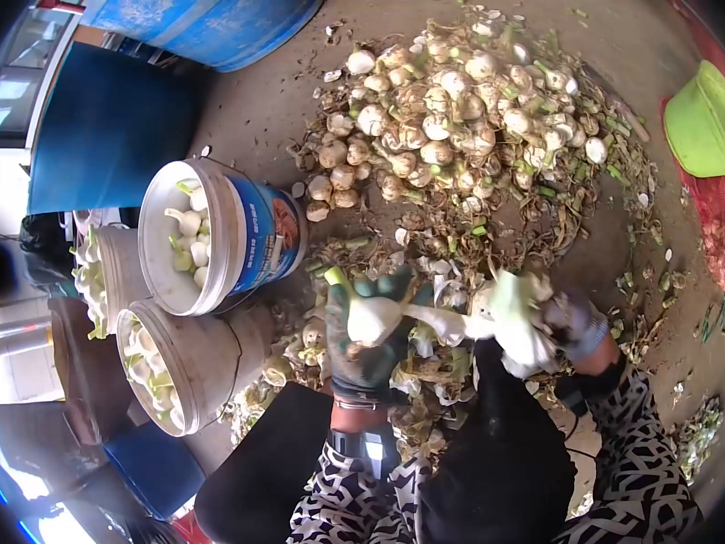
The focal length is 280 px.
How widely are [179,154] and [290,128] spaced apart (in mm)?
525

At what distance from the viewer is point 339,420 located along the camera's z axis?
1.014 ft

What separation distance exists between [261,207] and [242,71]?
0.605 m

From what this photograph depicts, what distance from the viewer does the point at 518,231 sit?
1.656 feet

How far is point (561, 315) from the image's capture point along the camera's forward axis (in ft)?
0.687

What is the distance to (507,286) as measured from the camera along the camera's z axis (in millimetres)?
217

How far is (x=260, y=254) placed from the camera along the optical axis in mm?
494

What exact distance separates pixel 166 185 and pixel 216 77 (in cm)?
59.2

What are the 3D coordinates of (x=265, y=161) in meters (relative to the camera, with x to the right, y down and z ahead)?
(-0.260, -0.295, 0.674)

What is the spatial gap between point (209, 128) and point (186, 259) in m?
0.511

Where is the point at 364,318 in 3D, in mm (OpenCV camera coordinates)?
(2, 46, 276)

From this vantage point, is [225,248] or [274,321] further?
[274,321]

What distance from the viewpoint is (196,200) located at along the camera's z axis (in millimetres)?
510

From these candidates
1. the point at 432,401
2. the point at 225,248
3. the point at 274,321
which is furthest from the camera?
the point at 274,321

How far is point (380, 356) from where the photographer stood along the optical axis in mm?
303

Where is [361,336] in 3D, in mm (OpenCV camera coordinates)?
(-1, 64, 272)

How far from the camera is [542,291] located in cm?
21.7

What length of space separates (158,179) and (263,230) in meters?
0.254

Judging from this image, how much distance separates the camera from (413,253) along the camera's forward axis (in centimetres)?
57.4

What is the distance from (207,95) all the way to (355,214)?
0.745 metres

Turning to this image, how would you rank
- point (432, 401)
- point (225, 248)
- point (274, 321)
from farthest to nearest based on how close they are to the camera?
point (274, 321) → point (432, 401) → point (225, 248)

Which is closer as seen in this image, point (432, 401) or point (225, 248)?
point (225, 248)
